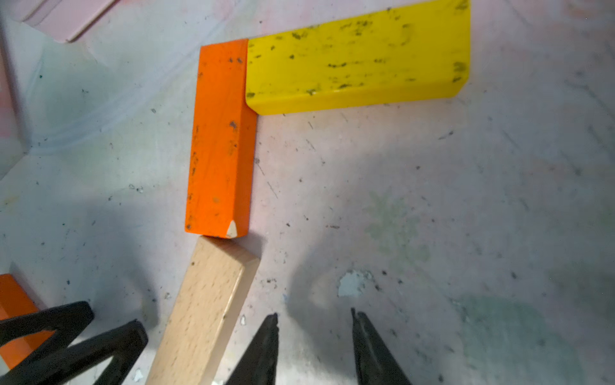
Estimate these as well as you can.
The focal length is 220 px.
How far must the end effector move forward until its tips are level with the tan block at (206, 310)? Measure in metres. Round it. 0.01 metres
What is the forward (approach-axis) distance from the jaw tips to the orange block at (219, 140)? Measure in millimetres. 43 millimetres
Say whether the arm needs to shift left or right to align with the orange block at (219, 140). left
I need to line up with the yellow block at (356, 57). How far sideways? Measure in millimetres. 17 millimetres to the right
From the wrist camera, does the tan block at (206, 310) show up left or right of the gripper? left
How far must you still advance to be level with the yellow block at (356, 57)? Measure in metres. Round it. 0.04 metres
